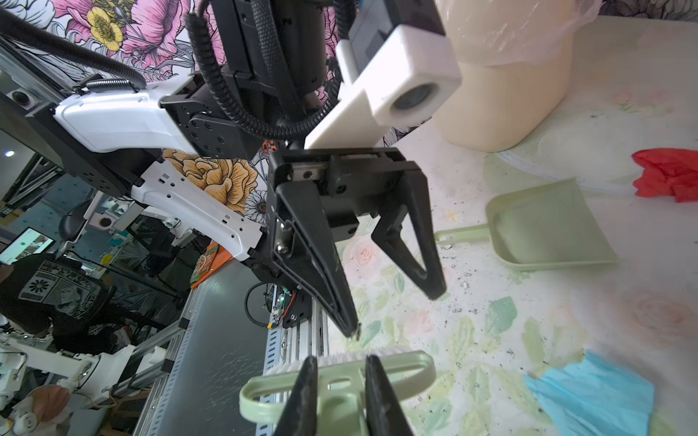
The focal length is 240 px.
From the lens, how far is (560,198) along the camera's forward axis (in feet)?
1.10

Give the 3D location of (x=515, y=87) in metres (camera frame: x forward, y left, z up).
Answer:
(0.356, -0.253, 0.196)

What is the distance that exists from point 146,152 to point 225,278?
21.44 inches

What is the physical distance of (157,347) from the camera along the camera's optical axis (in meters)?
0.77

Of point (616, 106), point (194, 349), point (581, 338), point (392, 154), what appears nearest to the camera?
point (392, 154)

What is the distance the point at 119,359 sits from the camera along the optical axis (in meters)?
0.84

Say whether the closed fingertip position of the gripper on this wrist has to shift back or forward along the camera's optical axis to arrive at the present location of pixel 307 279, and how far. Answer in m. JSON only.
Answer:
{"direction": "forward", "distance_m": 0.061}

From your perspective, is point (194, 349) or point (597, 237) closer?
point (597, 237)

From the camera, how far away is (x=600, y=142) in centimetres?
34.8

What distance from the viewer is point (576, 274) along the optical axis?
280mm

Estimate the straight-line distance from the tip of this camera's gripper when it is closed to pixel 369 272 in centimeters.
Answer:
36.9

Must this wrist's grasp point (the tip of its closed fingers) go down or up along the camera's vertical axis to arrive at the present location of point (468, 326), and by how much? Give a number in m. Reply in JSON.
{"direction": "down", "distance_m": 0.064}

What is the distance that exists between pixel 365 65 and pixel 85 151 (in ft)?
1.20

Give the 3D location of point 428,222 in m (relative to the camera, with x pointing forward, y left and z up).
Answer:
(0.166, -0.059, 0.005)

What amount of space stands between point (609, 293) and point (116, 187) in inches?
23.32

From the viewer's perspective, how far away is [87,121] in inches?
10.26

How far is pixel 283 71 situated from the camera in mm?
166

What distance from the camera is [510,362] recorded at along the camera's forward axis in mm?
270

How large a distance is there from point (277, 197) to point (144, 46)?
2.142ft

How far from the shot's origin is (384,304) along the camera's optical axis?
403mm

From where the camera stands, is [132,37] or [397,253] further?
[132,37]

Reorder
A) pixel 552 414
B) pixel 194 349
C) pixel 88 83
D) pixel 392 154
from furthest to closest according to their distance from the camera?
pixel 194 349 > pixel 88 83 > pixel 552 414 > pixel 392 154

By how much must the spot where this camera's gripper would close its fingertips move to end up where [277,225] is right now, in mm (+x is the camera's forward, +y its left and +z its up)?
(53, 38, 53)

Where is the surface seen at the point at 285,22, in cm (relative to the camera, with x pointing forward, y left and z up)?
(15.2, 3.5, 12.1)

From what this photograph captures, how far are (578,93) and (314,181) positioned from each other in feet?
1.71

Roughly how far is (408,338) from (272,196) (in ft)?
0.97

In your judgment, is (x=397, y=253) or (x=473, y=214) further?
(x=473, y=214)
